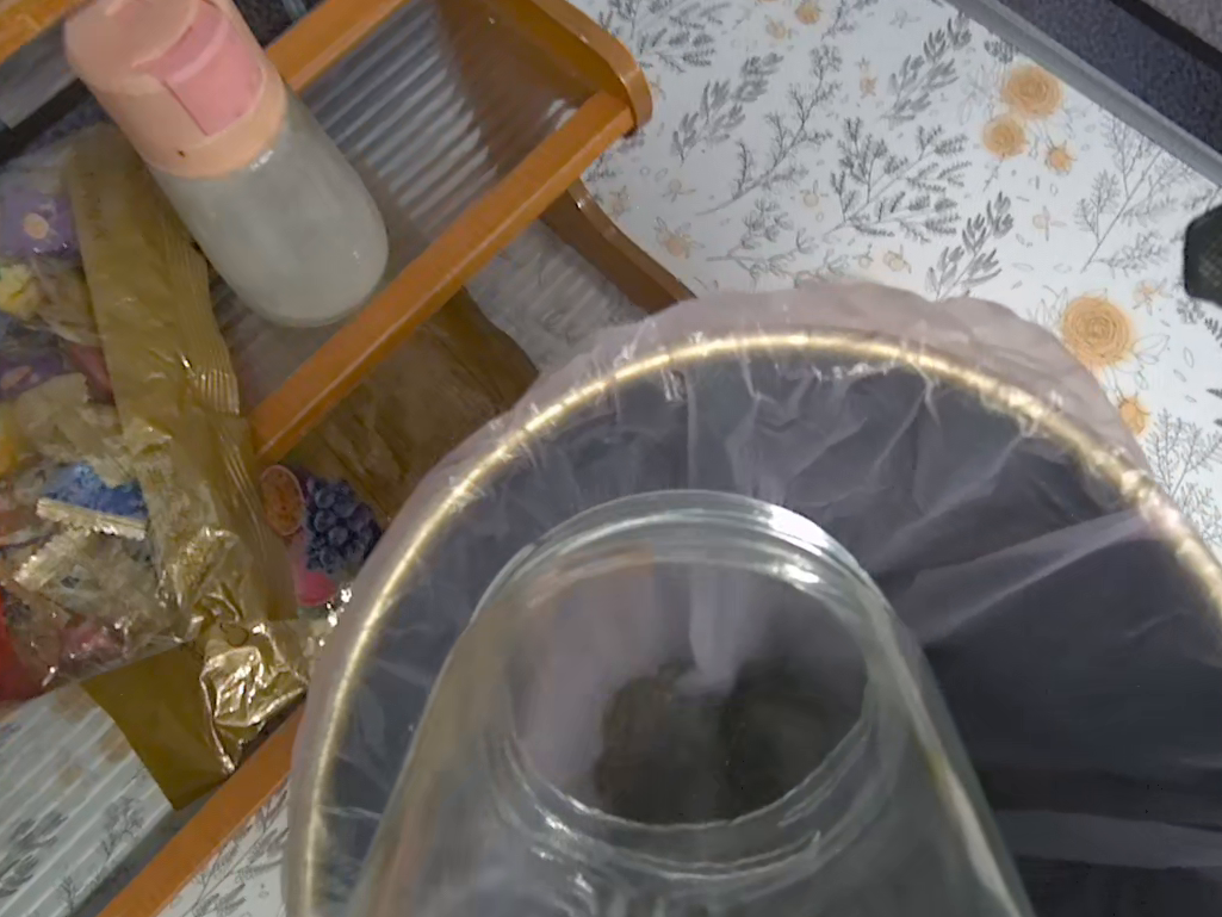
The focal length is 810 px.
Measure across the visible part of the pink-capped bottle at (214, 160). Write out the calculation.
Actual size ~ 5.2 cm
Opposite edges: (167, 194), (299, 100)
Size in pixels = sqrt((299 - 167)**2 + (194 - 100)**2) = 162 px
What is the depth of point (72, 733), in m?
0.437
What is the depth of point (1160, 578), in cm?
19.4
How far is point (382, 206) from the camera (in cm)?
34.7
